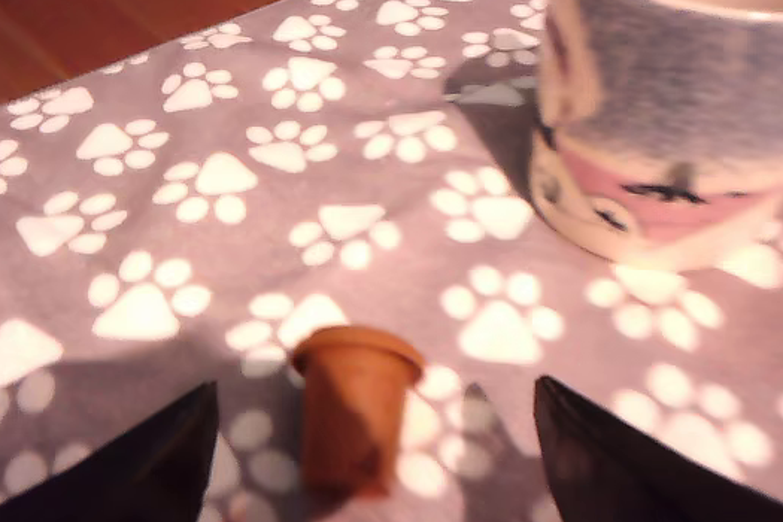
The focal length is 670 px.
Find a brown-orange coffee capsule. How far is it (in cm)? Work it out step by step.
Position in the image: (355, 403)
Opposite edges: (353, 325), (372, 497)
Size in the image = √((372 - 353)² + (497 - 325)²) = 173 px
True size ≈ 3.7 cm
Depth = focal length × true size / size in the image = 670 × 3.7 / 173 = 14.3 cm
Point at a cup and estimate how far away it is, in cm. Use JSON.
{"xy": [692, 67], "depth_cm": 14.7}
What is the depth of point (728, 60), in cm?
14.2
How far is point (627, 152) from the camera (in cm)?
17.0
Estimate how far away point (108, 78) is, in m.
0.276
